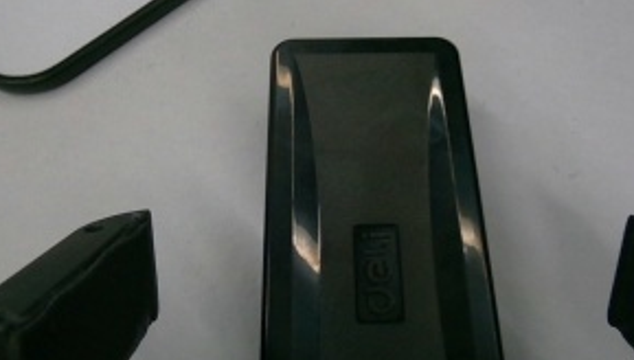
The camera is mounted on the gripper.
the surface at (183, 220) distance from viewpoint ... 131 millimetres
camera-to-surface at (564, 91) distance ... 150 millimetres
dist the surface at (248, 73) to the surface at (547, 124) ... 94 millimetres
distance the surface at (558, 80) to the surface at (183, 220) ... 124 millimetres
the surface at (314, 336) to the surface at (564, 91) dist ... 113 millimetres
